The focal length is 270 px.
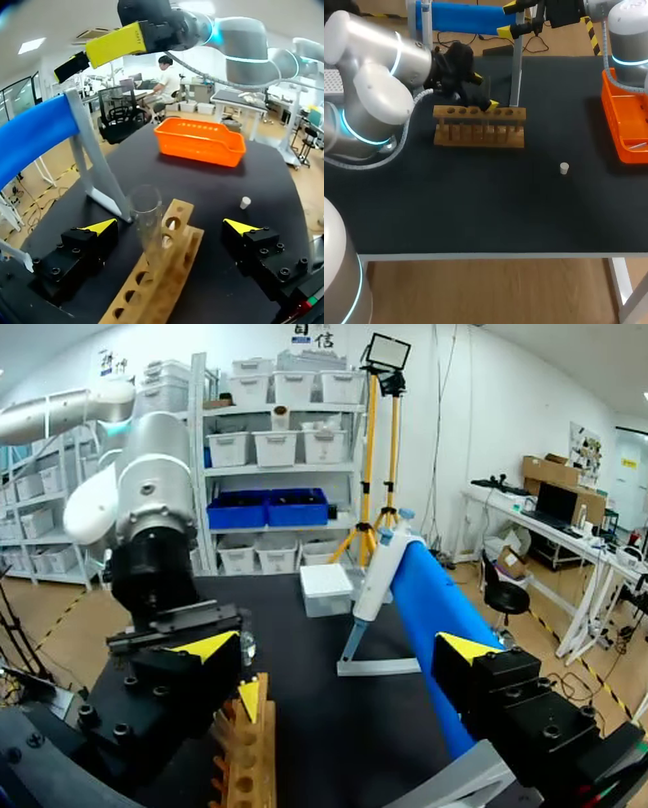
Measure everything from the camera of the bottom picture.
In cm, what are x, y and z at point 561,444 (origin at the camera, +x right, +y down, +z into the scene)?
(321.1, -155.5, 231.3)

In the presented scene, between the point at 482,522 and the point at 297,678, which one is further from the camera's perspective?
the point at 482,522

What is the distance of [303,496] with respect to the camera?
2.161 meters

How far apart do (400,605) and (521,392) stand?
3.427 meters

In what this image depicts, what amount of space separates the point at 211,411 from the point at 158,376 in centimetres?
55.5

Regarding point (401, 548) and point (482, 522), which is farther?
point (482, 522)

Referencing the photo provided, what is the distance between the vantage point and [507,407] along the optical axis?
2.087m

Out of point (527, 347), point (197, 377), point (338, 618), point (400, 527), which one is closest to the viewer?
point (400, 527)

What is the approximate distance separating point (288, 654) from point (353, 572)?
0.988ft

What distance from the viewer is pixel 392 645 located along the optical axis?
1.666 ft

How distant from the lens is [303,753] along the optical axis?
1.009 ft

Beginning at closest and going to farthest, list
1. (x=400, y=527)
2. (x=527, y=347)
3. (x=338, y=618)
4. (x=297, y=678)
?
(x=400, y=527) < (x=297, y=678) < (x=338, y=618) < (x=527, y=347)

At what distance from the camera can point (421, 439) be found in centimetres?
219.5

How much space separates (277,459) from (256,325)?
1.376 metres

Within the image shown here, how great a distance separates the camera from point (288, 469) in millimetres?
1694

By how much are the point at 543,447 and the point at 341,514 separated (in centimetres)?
283.6

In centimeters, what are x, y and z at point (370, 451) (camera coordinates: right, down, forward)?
(29.3, -73.3, 160.7)

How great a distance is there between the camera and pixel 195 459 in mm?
1596

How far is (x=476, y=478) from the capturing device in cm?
243.2

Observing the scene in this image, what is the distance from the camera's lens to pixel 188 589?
0.201 metres

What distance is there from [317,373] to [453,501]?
184.9 cm

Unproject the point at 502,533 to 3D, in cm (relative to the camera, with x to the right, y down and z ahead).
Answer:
(206.1, -33.8, 263.2)

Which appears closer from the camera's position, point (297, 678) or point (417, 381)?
point (297, 678)
